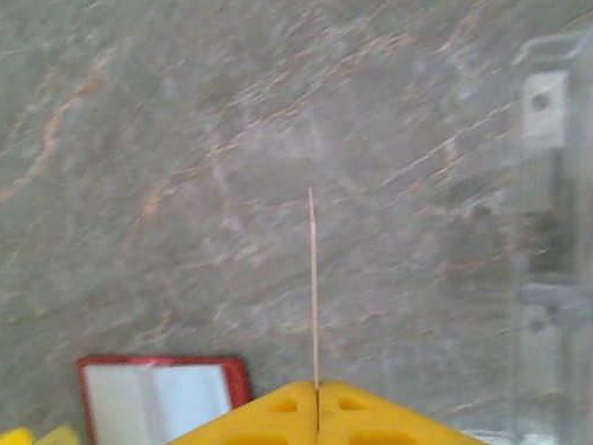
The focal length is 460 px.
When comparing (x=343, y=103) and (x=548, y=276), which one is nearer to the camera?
(x=548, y=276)

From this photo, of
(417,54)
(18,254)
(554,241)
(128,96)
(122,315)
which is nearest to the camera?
(554,241)

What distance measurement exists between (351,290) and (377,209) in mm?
46

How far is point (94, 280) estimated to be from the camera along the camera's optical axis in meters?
0.34

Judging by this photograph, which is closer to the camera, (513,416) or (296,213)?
(513,416)

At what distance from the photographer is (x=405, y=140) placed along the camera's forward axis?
22.2cm

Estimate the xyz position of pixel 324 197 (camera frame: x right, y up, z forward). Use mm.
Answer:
(15, 13, 246)

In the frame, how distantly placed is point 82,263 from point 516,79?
31.2cm

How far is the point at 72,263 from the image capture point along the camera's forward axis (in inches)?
13.96

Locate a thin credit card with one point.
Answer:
(314, 292)

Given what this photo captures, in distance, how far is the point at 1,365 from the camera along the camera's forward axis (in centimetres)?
41.8

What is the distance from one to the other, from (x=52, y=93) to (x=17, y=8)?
7.4cm

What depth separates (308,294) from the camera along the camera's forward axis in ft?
0.84

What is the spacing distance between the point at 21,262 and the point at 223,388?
0.720 ft

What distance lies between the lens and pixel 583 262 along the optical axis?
0.613ft

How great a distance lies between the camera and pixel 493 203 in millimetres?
205

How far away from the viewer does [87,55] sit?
0.32 m

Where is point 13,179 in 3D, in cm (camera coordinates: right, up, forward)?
(-22.9, 3.5, 38.0)
